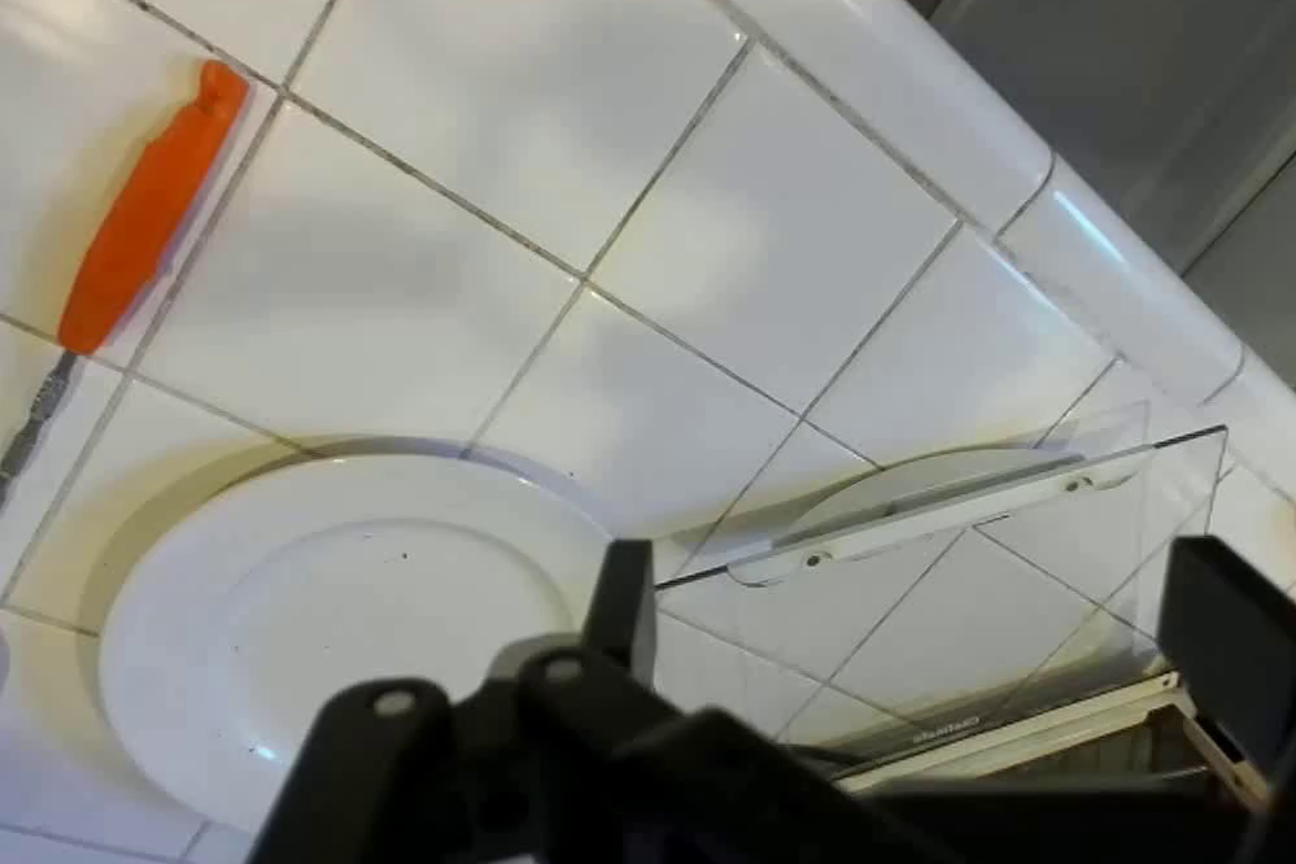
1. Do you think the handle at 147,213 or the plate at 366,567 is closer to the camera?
The handle
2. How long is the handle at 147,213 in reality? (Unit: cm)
10.4 centimeters
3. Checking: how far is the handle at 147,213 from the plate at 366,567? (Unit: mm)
146 millimeters
